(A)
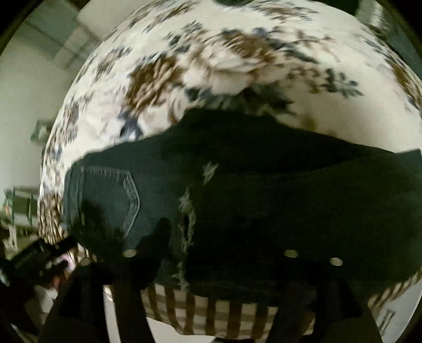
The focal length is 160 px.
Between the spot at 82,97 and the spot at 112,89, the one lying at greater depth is the spot at 82,97.
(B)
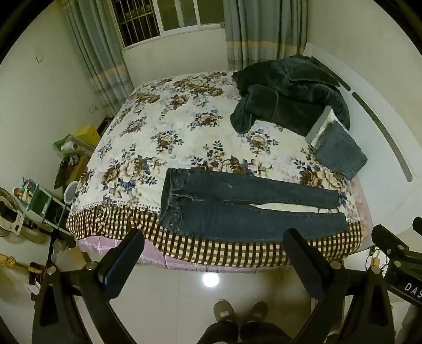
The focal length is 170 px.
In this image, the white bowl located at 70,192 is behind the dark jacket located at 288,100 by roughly 41.0 centimeters.
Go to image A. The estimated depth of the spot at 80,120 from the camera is 43.5 centimeters.
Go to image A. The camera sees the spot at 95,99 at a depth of 42.2 centimeters.
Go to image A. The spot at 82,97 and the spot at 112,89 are 29.6 centimeters apart.
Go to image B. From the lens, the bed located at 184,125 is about 134.2 centimeters away.
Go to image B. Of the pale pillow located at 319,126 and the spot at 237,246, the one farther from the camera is the pale pillow located at 319,126.
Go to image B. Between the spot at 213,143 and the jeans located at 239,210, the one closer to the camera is the jeans located at 239,210.
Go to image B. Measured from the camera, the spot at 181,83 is 184.2 centimeters away.
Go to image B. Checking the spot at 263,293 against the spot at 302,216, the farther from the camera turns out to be the spot at 263,293.
